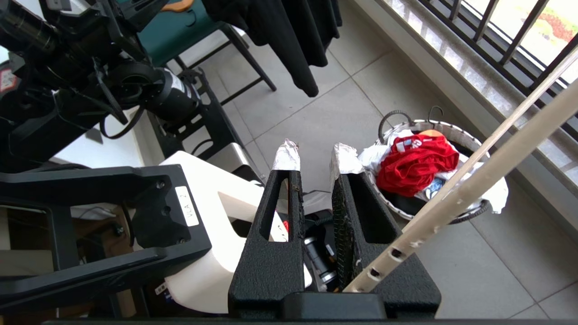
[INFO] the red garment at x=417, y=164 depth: 86.4 centimeters
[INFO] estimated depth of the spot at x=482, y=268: 109.7 centimeters
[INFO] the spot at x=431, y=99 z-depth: 134.8 centimeters
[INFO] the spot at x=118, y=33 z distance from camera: 42.5 centimeters
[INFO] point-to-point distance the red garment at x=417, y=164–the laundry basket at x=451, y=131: 22.2 centimeters
